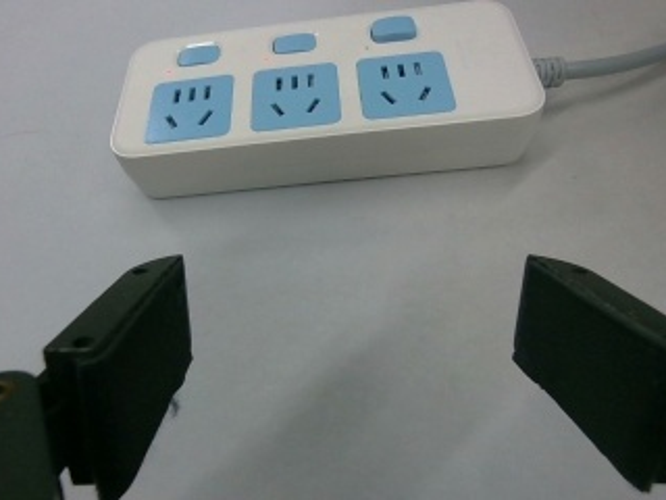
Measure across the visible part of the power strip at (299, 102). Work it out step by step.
True size ≈ 16.3 cm
Endpoints: (115, 122), (535, 78)
Size in the image = √((535 - 115)² + (122 - 78)²) = 422 px
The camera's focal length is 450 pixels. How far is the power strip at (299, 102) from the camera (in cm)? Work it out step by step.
Distance from the camera = focal length · true size / size in the image = 450 · 16.3 / 422 = 17.4 cm
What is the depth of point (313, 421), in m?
0.142
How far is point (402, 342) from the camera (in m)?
0.152
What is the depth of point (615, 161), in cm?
17.9
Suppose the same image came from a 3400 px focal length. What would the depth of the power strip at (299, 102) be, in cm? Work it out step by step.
Distance from the camera = focal length · true size / size in the image = 3400 · 16.3 / 422 = 131.3 cm
